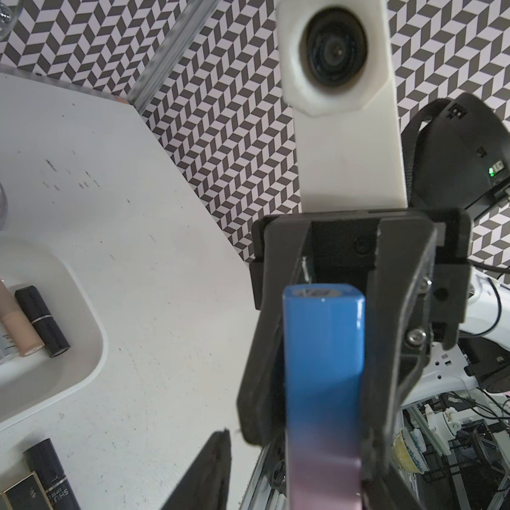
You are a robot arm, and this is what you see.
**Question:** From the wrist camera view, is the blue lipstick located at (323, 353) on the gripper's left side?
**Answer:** no

